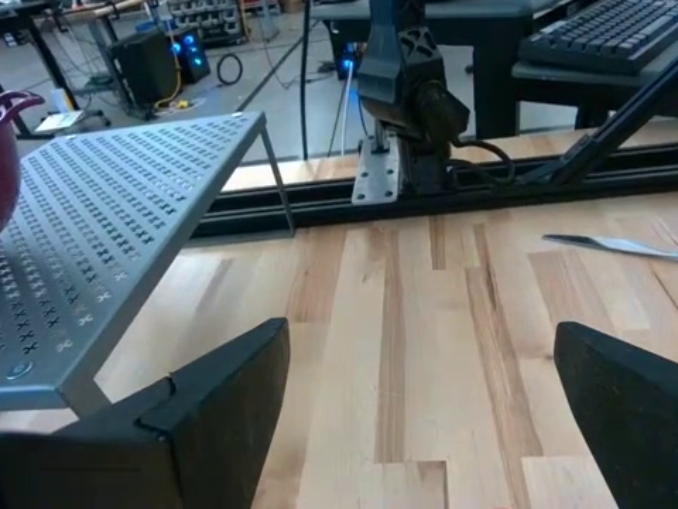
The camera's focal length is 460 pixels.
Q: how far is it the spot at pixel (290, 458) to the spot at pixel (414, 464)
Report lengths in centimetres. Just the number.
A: 7.8
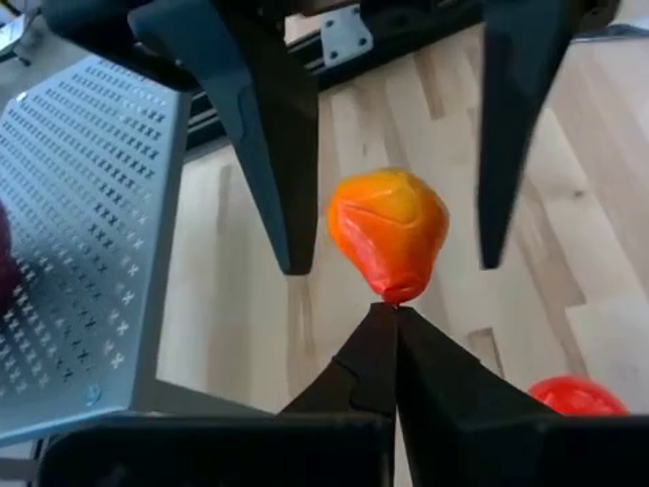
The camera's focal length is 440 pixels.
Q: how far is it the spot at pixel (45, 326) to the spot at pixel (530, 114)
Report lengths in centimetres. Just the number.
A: 25.5
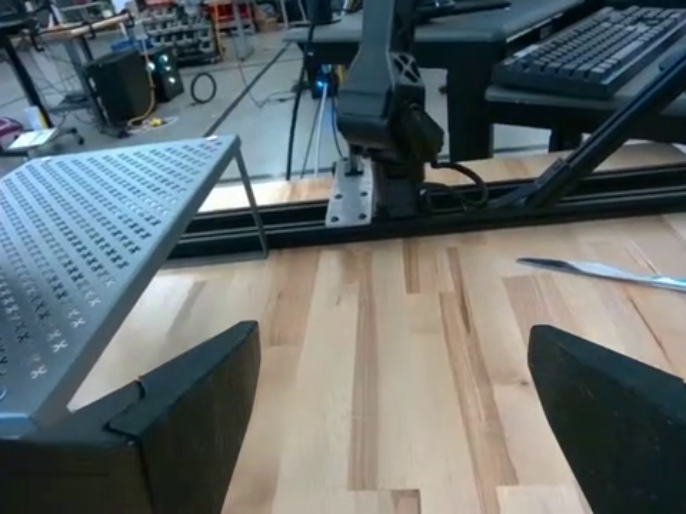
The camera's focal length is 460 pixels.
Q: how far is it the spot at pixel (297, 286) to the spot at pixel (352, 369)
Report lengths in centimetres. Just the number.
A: 12.4
